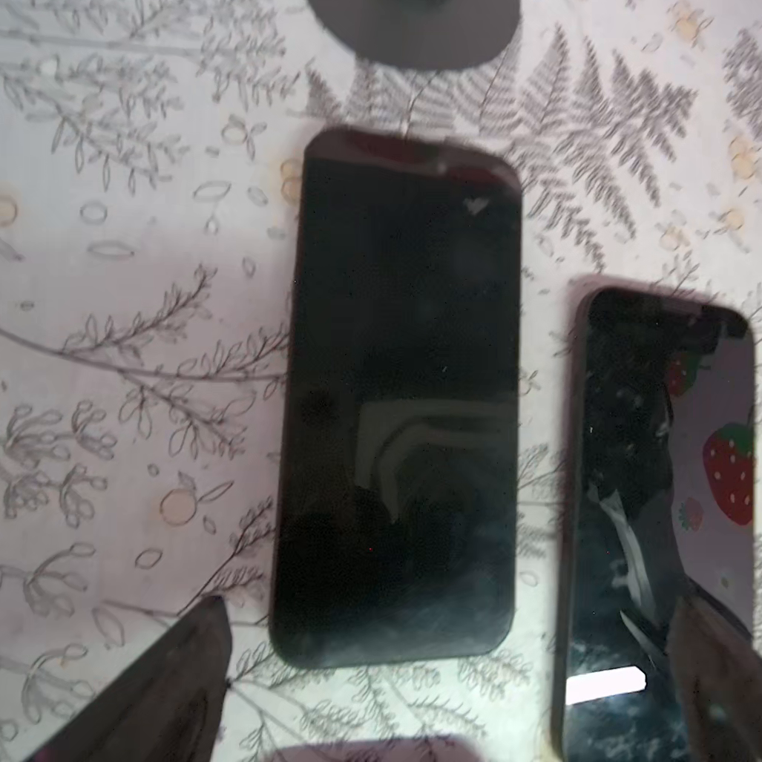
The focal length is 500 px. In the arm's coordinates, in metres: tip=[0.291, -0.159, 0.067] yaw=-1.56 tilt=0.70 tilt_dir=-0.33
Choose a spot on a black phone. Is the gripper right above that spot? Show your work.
Black phone: pixel (663, 444)
Where the gripper would land: (399, 561)
Offset right in the image ~ 0.093 m
Offset up in the image ~ 0.029 m
Image right, in the arm's axes = (cos(yaw), sin(yaw)) = (cos(-1.56), sin(-1.56)) = (0.011, -1.000)
Image up, in the arm's axes = (-sin(yaw), cos(yaw)) = (1.000, 0.011)
Move = offset right * image right + offset up * image up = 0.093 * (0.011, -1.000) + 0.029 * (1.000, 0.011) = (0.030, -0.093) m
New position = tip + move = (0.291, -0.159) + (0.030, -0.093) = (0.321, -0.252) m
Distance to move = sqrt(0.030**2 + (-0.093)**2) = 0.098 m
Lined up (within 0.02 m)? 0.098 >= 0.02, so no
